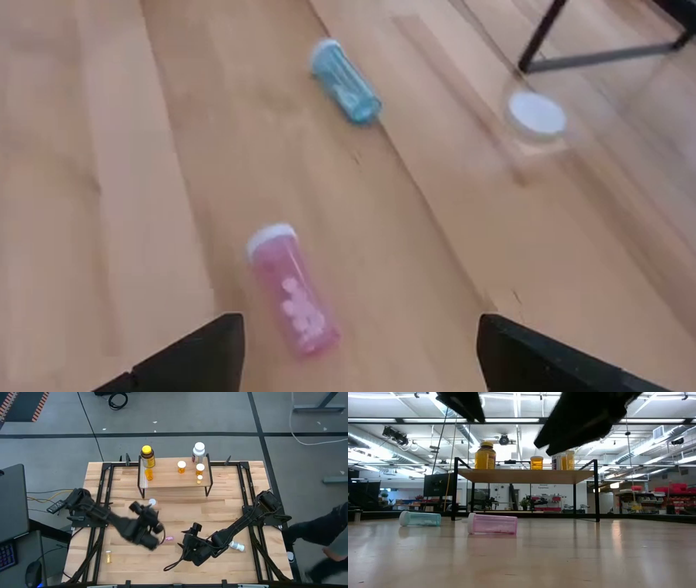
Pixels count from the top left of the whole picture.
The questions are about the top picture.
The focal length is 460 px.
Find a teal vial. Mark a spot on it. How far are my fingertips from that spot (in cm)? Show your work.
Where the fingertips would meet: pixel (368, 329), depth ~ 10.9 cm
Teal vial: pixel (345, 81), depth ~ 31.7 cm
Forward = object depth - fingertip depth = 31.7 - 10.9 = 20.8 cm
Right of the fingertips ~ 0.5 cm
Down from the fingertips ~ -13.6 cm
Straight-line distance = sqrt(forward**2 + right**2 + down**2) = sqrt(20.8**2 + 0.5**2 + (-13.6)**2) = 24.9 cm
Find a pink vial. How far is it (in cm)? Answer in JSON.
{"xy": [293, 295], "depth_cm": 23.0}
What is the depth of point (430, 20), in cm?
40.5
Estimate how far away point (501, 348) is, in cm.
9.5
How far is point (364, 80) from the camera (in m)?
0.314
